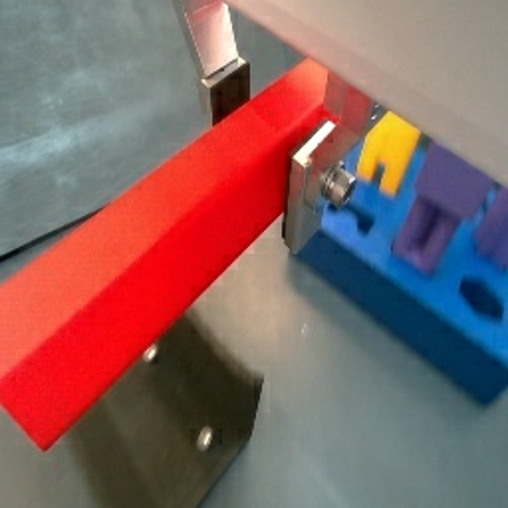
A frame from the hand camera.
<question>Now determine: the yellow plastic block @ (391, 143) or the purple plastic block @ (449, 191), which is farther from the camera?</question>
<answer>the yellow plastic block</answer>
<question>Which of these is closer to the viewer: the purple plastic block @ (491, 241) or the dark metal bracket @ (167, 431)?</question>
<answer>the dark metal bracket</answer>
